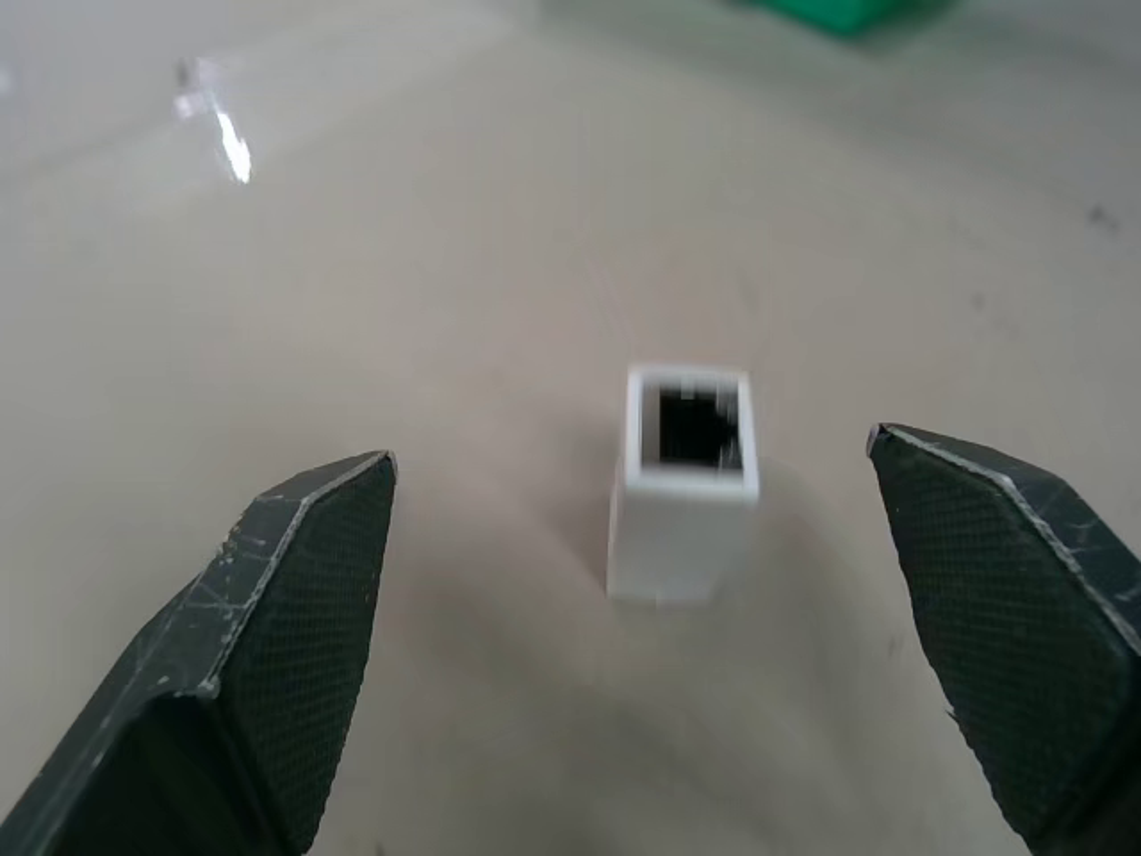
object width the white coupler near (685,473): 17 millimeters
